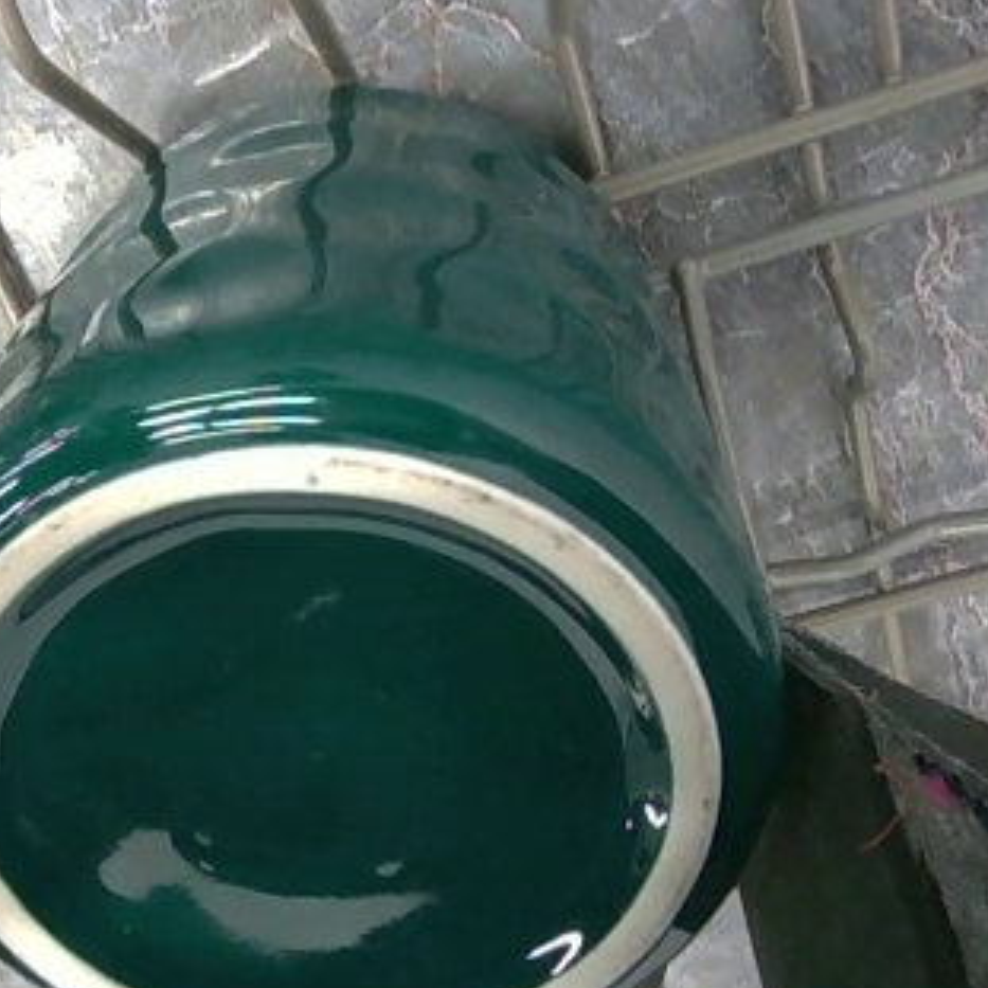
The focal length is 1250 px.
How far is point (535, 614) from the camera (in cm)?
10.5
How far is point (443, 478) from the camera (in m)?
0.098
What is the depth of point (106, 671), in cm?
11.0
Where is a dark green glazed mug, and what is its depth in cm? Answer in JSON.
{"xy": [325, 649], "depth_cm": 10.9}
